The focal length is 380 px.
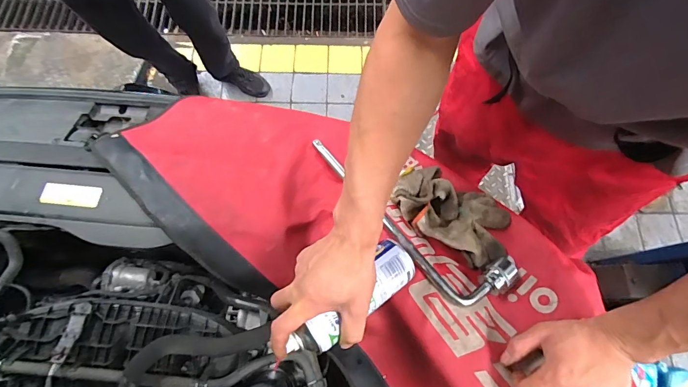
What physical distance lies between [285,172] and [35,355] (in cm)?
41.4

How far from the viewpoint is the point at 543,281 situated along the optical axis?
0.550 m

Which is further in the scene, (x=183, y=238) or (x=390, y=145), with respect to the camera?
(x=183, y=238)

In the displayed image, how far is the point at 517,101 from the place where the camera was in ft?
1.766

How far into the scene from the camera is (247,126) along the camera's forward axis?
654 mm

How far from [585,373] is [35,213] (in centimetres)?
74.2

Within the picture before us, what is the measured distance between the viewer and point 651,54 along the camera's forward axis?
0.772 feet

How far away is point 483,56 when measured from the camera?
21.69 inches

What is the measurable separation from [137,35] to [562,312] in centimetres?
122.4

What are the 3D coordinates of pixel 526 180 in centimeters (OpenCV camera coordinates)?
(33.8, -2.6, 70.5)

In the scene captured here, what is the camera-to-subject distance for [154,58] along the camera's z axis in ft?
4.020

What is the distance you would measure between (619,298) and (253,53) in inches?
62.67

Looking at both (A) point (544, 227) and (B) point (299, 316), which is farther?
(A) point (544, 227)

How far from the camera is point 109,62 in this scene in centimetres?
144.6

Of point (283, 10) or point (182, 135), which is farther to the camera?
point (283, 10)

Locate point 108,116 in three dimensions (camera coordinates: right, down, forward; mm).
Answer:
(-418, -137, 677)

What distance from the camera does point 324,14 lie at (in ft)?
5.787

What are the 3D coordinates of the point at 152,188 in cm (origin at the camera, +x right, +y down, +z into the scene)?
(-28.7, -0.8, 57.5)

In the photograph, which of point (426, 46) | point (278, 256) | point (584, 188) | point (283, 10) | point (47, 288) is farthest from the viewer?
point (283, 10)

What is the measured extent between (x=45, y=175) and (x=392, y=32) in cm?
54.7

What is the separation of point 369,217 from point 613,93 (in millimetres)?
241

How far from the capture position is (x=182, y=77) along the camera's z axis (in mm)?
1401

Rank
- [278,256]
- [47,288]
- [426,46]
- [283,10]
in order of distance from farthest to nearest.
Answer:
[283,10]
[47,288]
[278,256]
[426,46]
